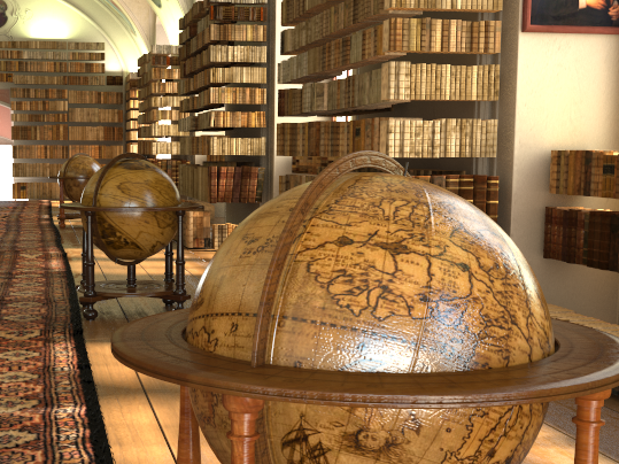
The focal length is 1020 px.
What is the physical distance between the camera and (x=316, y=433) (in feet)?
7.13

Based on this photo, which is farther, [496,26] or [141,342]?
[496,26]

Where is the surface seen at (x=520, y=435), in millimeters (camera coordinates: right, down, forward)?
(470, 457, 2317)

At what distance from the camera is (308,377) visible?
207cm

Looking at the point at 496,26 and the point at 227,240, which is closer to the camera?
the point at 227,240

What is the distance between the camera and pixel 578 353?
2.40 metres

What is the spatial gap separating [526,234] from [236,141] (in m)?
7.94

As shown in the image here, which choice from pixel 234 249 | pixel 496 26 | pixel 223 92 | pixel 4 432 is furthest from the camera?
pixel 223 92

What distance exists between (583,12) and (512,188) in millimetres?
1391

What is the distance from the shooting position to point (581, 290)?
801cm

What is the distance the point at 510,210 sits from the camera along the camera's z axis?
7826mm

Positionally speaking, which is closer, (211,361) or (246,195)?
(211,361)

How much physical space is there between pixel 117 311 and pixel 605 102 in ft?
14.6

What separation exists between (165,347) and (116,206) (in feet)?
21.0

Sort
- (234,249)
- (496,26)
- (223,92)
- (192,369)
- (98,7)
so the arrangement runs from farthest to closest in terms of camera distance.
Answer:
(98,7)
(223,92)
(496,26)
(234,249)
(192,369)

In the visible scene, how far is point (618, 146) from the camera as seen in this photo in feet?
26.2

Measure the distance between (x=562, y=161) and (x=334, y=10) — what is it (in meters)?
2.46

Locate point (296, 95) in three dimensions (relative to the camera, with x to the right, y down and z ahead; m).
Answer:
(-0.13, -1.35, 10.25)

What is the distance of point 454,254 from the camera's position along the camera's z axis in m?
2.26

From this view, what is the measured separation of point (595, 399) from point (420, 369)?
42 cm

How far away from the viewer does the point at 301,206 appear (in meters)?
2.29

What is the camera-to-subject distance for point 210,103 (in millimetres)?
15363

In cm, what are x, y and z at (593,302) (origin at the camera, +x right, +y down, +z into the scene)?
(216, 55, 804)
